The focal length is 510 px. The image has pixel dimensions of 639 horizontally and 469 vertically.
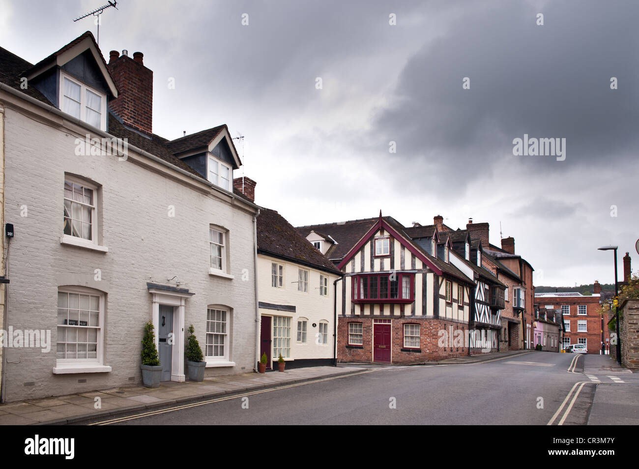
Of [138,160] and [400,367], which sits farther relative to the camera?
[400,367]

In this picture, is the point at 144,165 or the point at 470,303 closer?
the point at 144,165

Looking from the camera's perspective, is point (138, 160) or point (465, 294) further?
point (465, 294)

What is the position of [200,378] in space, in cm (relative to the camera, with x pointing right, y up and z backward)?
(-357, -430, -1516)

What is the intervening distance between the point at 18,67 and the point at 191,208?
594 cm

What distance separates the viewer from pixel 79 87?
12.9 m

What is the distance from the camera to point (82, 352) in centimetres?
1216

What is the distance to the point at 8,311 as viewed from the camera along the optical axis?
10297 mm

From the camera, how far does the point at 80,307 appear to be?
39.8 feet

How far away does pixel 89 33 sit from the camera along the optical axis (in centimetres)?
1269

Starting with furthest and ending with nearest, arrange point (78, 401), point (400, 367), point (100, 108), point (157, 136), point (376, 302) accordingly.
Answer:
point (376, 302), point (400, 367), point (157, 136), point (100, 108), point (78, 401)

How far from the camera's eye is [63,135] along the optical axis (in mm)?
11938

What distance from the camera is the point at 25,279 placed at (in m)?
10.7

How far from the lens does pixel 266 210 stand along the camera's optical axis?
2603 cm

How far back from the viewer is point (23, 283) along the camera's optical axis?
35.0 feet

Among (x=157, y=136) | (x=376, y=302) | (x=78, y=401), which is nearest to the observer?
(x=78, y=401)

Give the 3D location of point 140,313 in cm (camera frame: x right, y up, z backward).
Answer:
(-486, -215, -1373)

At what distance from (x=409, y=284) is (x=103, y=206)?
77.4ft

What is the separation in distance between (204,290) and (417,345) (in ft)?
64.3

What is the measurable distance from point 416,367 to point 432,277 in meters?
8.08

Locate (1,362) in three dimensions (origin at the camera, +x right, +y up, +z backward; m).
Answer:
(-6.28, -2.52, -10.01)

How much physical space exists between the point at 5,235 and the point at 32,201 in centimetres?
101

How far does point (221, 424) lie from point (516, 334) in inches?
2082
